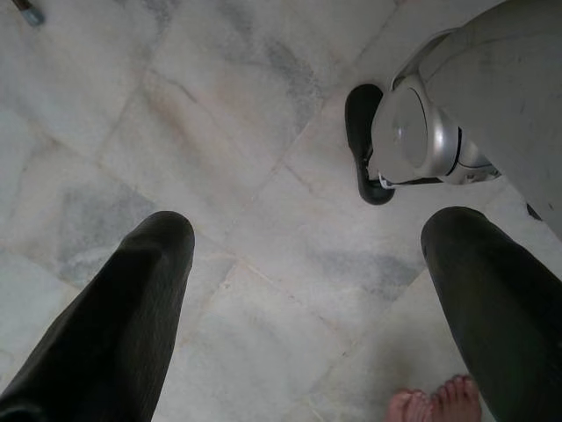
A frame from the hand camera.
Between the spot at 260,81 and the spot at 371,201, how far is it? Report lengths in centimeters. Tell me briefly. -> About 26.6 centimeters, straight-line.
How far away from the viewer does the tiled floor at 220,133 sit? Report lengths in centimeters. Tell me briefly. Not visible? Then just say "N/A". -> It's about 59.6 centimeters away.
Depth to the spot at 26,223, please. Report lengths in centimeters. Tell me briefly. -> 66.9 centimeters from the camera.
